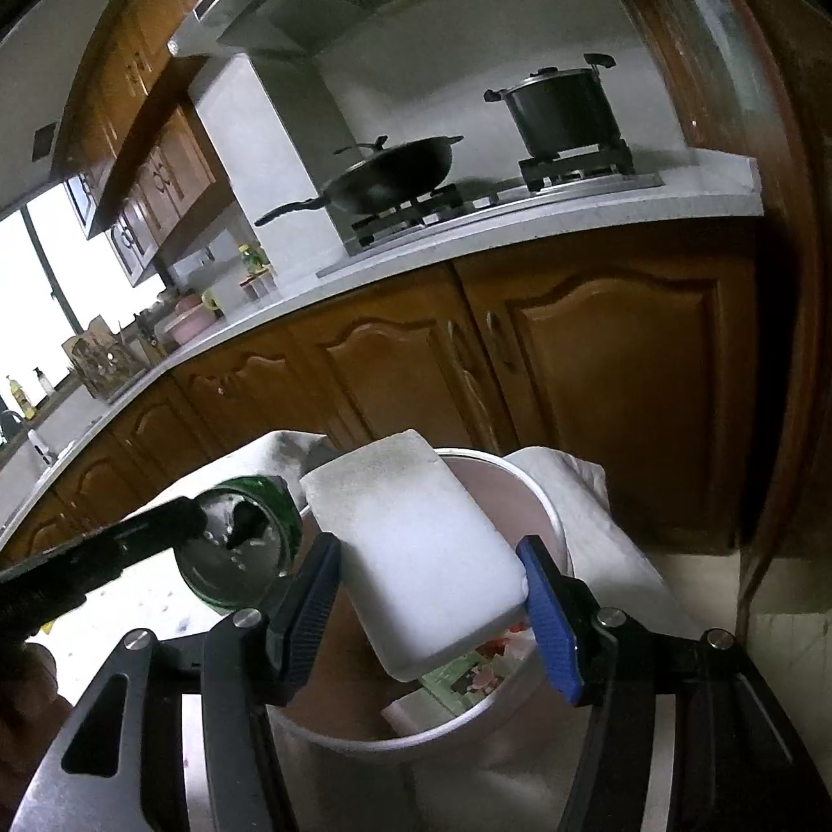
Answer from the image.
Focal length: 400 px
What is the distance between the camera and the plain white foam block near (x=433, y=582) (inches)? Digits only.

4.1

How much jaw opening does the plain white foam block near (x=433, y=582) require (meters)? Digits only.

0.048

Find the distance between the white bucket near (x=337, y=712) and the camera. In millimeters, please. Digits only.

211

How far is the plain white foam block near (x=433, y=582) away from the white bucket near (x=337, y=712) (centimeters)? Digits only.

18.6

